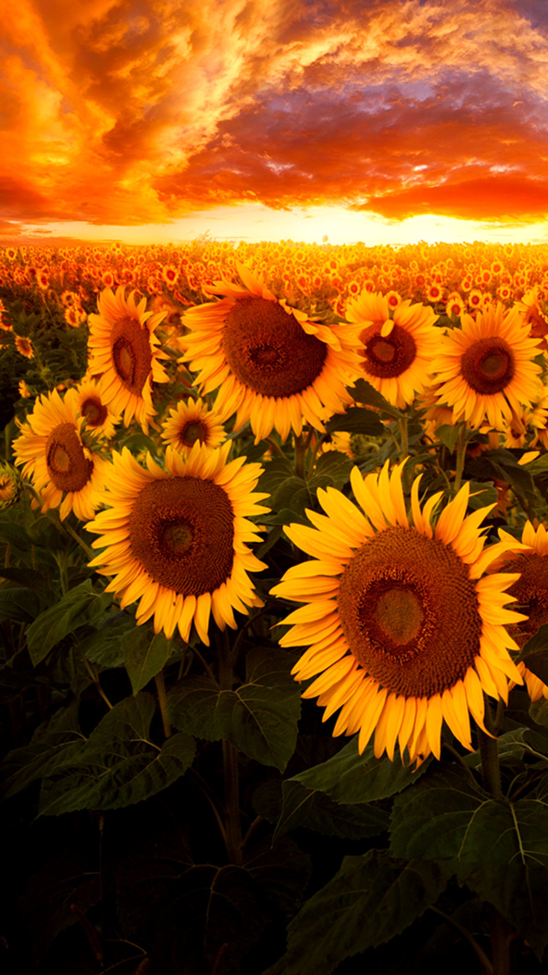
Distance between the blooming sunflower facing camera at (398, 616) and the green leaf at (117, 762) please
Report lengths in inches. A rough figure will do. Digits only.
14
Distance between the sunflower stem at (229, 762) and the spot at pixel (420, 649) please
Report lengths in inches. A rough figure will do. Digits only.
13
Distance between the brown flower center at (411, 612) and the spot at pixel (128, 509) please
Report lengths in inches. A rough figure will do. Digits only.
12
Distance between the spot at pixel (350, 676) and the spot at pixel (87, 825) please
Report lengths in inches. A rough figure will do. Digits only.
19
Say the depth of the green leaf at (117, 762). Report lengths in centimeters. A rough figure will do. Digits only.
84
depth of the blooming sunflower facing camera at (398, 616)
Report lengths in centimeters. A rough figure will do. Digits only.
65
